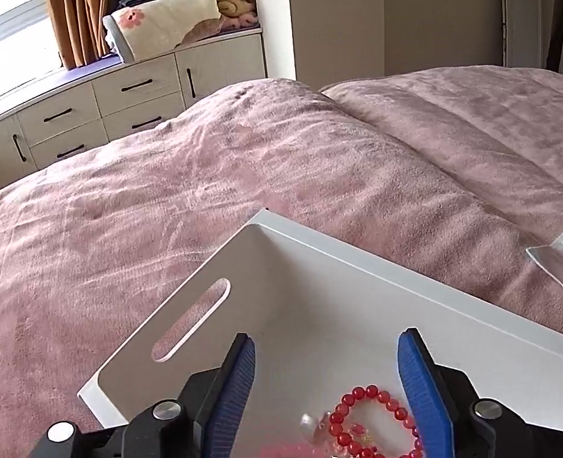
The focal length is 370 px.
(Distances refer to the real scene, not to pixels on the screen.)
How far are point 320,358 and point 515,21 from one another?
2032 mm

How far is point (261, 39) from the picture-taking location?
141.3cm

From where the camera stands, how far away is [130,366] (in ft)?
0.699

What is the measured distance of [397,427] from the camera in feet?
0.741

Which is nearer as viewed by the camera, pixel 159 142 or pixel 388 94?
pixel 159 142

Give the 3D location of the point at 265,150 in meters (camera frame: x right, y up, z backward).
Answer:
(-0.022, 0.100, -0.467)

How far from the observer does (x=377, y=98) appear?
67.1cm

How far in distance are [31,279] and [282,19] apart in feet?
3.814

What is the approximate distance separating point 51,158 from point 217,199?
129.0 centimetres

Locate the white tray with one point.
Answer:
(174,332)

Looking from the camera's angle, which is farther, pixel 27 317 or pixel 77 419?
pixel 27 317

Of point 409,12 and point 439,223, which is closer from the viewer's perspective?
point 439,223

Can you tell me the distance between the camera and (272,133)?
49.1 cm

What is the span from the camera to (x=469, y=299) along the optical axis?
18.2 cm

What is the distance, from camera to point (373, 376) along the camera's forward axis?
10.21 inches

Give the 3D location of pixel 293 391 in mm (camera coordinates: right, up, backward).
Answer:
(7, -124, -265)

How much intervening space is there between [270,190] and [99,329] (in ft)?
0.776

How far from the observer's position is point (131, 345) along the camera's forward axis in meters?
0.212
